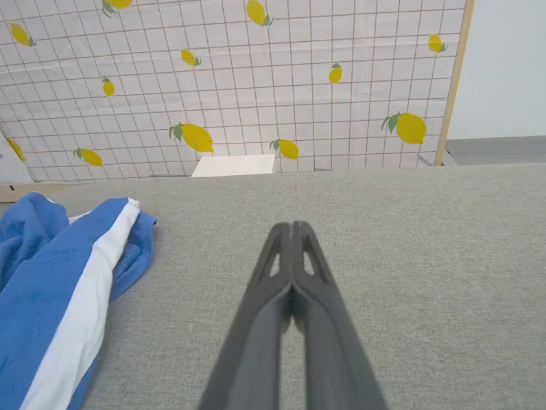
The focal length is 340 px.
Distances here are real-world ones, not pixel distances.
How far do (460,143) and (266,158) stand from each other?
658mm

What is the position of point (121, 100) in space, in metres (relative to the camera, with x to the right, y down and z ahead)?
(-0.410, -0.282, 0.910)

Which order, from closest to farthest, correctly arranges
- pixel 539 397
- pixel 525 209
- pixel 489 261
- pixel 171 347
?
pixel 539 397, pixel 171 347, pixel 489 261, pixel 525 209

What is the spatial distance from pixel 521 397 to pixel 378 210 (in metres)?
0.20

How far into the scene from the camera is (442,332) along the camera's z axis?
23.4 centimetres

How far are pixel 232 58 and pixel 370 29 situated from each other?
1.085ft

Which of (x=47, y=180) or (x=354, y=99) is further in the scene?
(x=47, y=180)

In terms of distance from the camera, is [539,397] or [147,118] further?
[147,118]

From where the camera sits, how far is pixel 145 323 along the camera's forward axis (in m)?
0.27

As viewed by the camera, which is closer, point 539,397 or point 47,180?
point 539,397

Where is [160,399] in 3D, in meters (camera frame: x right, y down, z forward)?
(-0.075, 0.128, 0.219)

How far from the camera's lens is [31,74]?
2.882ft

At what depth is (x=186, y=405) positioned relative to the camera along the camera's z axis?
0.21 metres

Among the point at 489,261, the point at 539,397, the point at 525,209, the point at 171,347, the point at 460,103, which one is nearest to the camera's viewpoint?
the point at 539,397

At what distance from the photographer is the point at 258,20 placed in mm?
777

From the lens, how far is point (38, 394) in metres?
0.19

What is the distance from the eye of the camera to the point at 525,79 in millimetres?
967

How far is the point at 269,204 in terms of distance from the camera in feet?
1.28

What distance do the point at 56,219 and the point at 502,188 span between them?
473 mm

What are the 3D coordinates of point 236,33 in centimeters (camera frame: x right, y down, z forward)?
(-8.6, -40.3, 79.6)

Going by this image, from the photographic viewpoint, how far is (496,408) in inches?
7.59

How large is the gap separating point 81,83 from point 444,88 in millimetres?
934

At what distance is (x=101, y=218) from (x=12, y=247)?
0.238 ft
